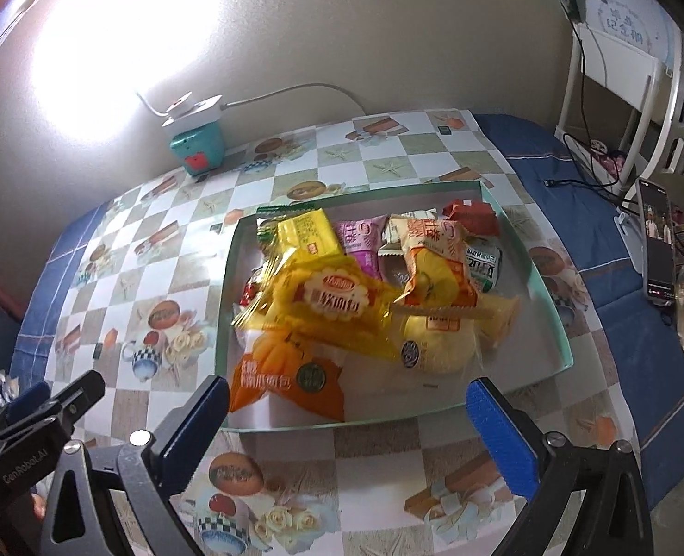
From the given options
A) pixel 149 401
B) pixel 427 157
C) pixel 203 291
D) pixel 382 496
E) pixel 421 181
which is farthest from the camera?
pixel 427 157

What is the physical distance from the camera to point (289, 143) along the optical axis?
18.01 inches

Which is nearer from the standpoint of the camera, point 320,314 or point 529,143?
point 320,314

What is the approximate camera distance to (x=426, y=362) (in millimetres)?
189

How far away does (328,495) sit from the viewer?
17.0 centimetres

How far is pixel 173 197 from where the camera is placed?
0.440 m

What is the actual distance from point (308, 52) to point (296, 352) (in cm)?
47.2

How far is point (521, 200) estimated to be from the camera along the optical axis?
315mm

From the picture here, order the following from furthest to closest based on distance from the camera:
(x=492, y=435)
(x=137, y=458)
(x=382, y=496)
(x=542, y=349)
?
(x=542, y=349), (x=382, y=496), (x=492, y=435), (x=137, y=458)

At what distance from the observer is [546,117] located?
450 mm

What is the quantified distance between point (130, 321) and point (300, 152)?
363 mm

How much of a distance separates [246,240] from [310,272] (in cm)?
16.5

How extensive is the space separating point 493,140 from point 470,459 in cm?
47.5

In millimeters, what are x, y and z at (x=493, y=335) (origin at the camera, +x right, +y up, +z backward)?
(122, -45, -204)

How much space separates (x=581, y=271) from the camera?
0.242 m

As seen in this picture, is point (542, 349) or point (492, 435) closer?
point (492, 435)

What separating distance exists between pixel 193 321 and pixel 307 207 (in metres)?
0.179

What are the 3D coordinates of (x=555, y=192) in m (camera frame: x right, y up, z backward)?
(0.310, 0.130, -0.316)

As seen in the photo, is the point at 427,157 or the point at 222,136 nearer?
the point at 427,157

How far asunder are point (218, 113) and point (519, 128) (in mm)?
552

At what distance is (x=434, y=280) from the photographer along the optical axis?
0.555ft

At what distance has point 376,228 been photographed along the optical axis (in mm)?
265

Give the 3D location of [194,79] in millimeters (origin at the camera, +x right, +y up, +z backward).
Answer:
(-264, 361, -369)
